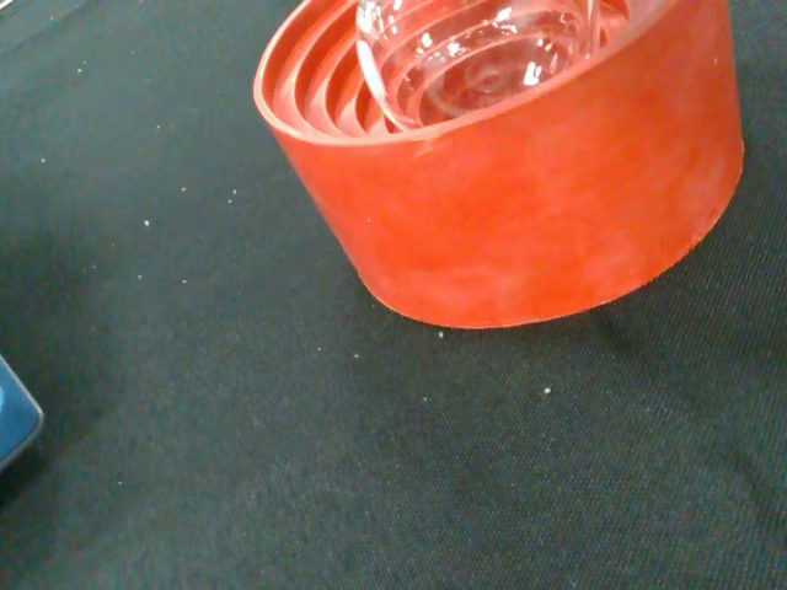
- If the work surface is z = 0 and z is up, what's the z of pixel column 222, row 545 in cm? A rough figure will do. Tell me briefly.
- Pixel column 222, row 545 is 0 cm above the work surface.
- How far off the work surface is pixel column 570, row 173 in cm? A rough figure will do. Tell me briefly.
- Pixel column 570, row 173 is 3 cm above the work surface.
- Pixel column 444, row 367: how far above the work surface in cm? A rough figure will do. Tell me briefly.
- Relative to the work surface, the height of pixel column 444, row 367 is 0 cm.
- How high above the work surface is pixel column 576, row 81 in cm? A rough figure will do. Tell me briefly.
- Relative to the work surface, the height of pixel column 576, row 81 is 5 cm.
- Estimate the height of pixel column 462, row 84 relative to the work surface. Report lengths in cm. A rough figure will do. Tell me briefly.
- Relative to the work surface, the height of pixel column 462, row 84 is 4 cm.
